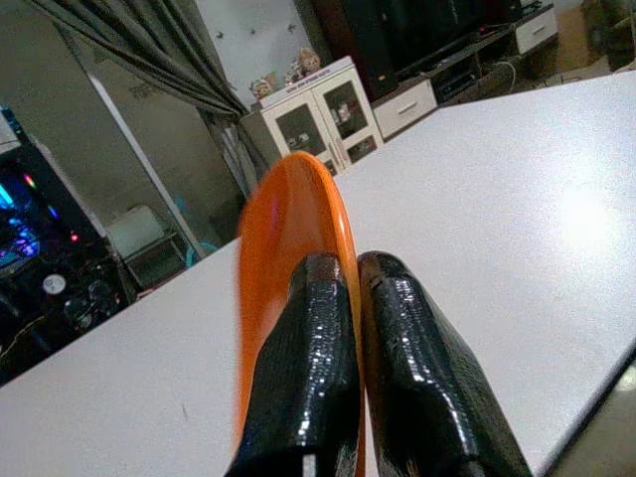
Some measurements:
In the real scene, the spot at (105,293) and the spot at (547,217) are separated by 898 millimeters, point to point.
The depth at the spot at (547,217) is 411 millimeters.
In camera coordinates, the spot at (586,340) has a depth of 265 millimeters.
